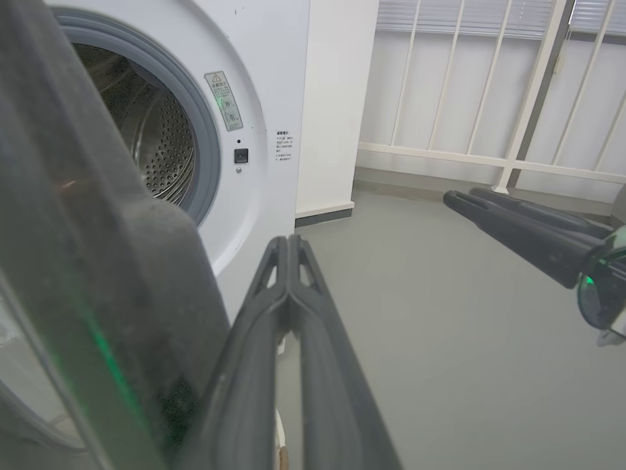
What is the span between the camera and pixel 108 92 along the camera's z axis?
644mm

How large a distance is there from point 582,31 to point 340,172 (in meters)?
1.23

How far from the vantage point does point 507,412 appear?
0.68m

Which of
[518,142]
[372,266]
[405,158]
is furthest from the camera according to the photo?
[405,158]

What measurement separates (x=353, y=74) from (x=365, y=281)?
0.75 m

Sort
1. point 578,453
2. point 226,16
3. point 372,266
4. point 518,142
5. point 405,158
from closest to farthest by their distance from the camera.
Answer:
1. point 226,16
2. point 578,453
3. point 372,266
4. point 518,142
5. point 405,158

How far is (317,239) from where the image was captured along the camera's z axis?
4.205 ft

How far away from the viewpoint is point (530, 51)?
1.47 m

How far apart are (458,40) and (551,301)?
4.139 feet

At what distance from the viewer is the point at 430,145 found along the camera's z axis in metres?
1.84

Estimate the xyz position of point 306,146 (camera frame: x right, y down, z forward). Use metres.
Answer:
(-0.030, -0.333, 1.209)

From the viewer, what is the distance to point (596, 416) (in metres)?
0.68

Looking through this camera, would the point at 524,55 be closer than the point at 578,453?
No

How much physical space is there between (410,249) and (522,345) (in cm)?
49.9

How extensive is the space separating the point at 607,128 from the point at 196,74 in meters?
1.92

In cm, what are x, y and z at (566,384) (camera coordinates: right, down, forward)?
(57.6, 34.2, 75.1)

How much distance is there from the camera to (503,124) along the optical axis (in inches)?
65.65

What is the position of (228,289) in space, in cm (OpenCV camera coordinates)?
(-14.8, 9.5, 55.6)

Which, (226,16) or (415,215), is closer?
(226,16)

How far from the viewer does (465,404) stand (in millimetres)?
691

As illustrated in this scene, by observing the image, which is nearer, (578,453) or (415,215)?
(578,453)

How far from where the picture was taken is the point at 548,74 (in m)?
1.48

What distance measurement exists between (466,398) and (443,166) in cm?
145.6
